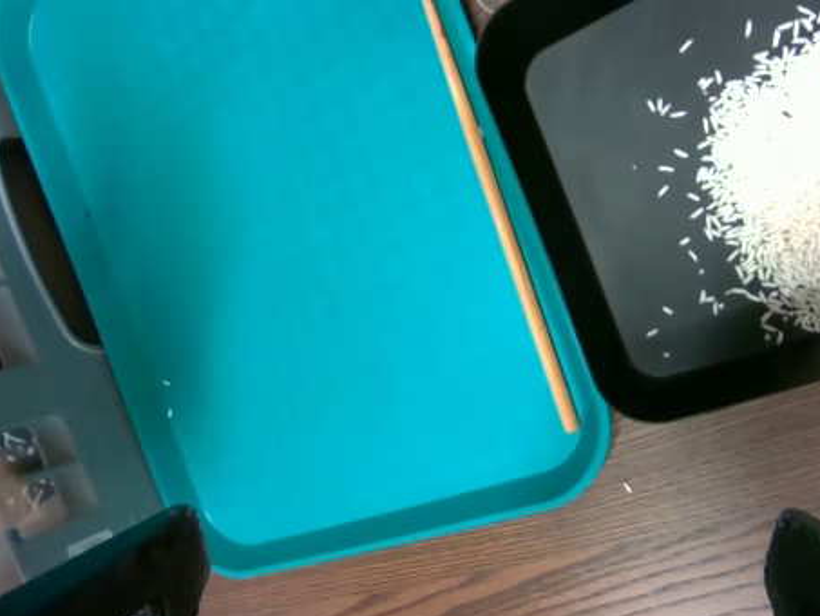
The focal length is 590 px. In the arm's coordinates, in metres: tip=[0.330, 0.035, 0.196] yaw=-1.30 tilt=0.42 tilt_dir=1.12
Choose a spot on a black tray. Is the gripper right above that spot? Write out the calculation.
Black tray: at (591, 82)
Spot straight below the gripper: (619, 335)
Error right in the image: about -0.017 m
Error up in the image: about 0.117 m
Image right, in the arm's axes = (cos(yaw), sin(yaw)) = (cos(-1.30), sin(-1.30)) = (0.267, -0.964)
Image up, in the arm's axes = (-sin(yaw), cos(yaw)) = (0.964, 0.267)
Move = error right * image right + error up * image up = -0.017 * (0.267, -0.964) + 0.117 * (0.964, 0.267) = (0.108, 0.048) m
Goal = tip + move = (0.330, 0.035) + (0.108, 0.048) = (0.438, 0.083) m
Length of the move = sqrt(0.108^2 + 0.048^2) = 0.118 m
Lined up (within 0.02 m)? 0.118 >= 0.02, so no
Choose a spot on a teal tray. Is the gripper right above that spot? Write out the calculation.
Teal tray: at (241, 129)
Spot straight below the gripper: (619, 335)
Error right in the image: about -0.221 m
Error up in the image: about 0.106 m
Image right, in the arm's axes = (cos(yaw), sin(yaw)) = (cos(-1.30), sin(-1.30)) = (0.267, -0.964)
Image up, in the arm's axes = (-sin(yaw), cos(yaw)) = (0.964, 0.267)
Move = error right * image right + error up * image up = -0.221 * (0.267, -0.964) + 0.106 * (0.964, 0.267) = (0.043, 0.241) m
Goal = tip + move = (0.330, 0.035) + (0.043, 0.241) = (0.373, 0.276) m
Length of the move = sqrt(0.043^2 + 0.241^2) = 0.245 m
Lined up (within 0.02 m)? 0.245 >= 0.02, so no
